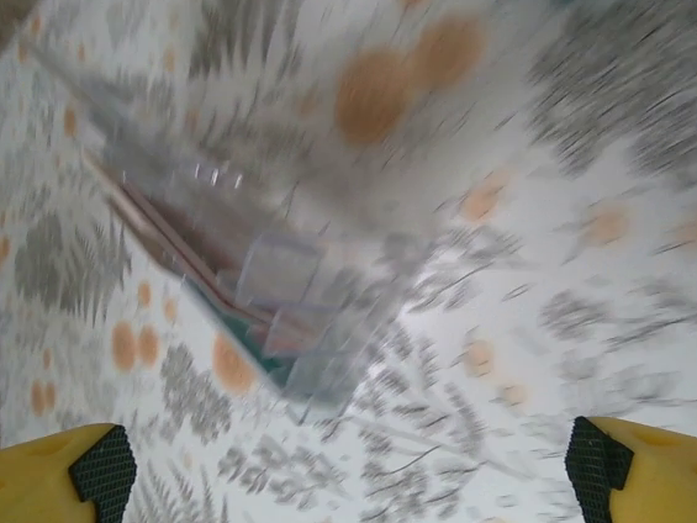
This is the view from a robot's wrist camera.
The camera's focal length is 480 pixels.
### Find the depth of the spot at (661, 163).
15.4 centimeters

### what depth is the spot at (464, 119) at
19.9 centimeters

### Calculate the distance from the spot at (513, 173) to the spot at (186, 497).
30.1 centimeters

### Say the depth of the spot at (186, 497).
33.0 centimeters

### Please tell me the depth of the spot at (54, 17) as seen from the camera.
48.9 centimeters

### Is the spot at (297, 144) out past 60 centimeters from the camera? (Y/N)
N

